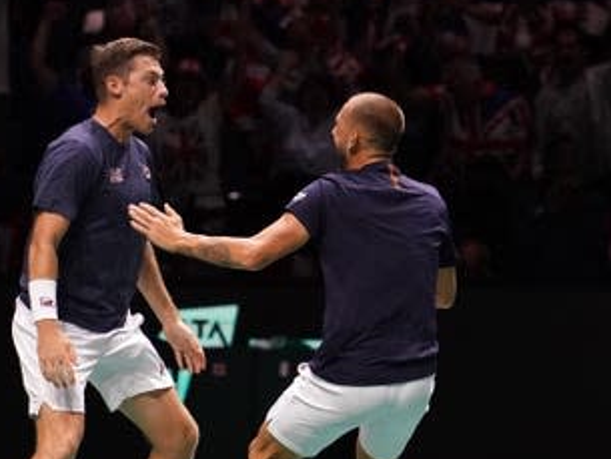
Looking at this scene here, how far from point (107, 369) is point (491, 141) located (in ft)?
26.7

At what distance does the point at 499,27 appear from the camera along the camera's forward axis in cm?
1863

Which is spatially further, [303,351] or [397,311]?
[303,351]

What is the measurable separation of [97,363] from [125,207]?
1.99 ft

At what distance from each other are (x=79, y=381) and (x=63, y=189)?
0.71 metres

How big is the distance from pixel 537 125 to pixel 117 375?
8.13m

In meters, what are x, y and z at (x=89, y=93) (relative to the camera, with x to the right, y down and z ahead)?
(-1.55, -0.98, 18.92)

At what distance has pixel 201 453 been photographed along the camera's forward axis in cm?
1688

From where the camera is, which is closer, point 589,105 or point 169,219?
point 169,219

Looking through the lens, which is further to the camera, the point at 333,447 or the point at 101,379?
the point at 333,447

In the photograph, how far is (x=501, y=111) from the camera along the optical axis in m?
17.9

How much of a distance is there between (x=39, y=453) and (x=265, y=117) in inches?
341

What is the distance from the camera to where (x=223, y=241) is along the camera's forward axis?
927cm

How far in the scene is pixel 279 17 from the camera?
18979 mm

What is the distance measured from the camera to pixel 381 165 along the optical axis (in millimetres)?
9596

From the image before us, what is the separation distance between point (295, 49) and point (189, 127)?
37.5 inches

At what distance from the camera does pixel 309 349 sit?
659 inches

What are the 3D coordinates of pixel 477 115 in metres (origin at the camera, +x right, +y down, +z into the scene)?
(1.17, -0.78, 17.96)

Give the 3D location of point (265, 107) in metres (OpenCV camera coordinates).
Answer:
(-0.28, -0.84, 18.16)

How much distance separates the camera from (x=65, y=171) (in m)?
9.68

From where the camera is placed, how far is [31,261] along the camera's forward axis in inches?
377
